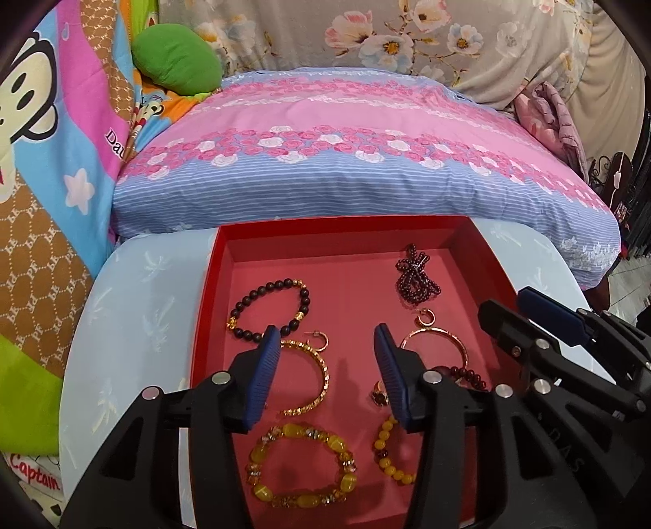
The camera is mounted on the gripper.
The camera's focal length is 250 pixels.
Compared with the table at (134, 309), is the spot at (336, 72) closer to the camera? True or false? false
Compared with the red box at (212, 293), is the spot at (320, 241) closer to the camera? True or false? false
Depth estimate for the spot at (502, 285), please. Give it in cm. Its depth is about 17.7 cm.
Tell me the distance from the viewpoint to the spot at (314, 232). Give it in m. The camera is 0.218 m from the spot at (314, 232).
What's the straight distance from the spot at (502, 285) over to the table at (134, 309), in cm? Approximately 34.6 cm.
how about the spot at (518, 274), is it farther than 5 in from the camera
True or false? true
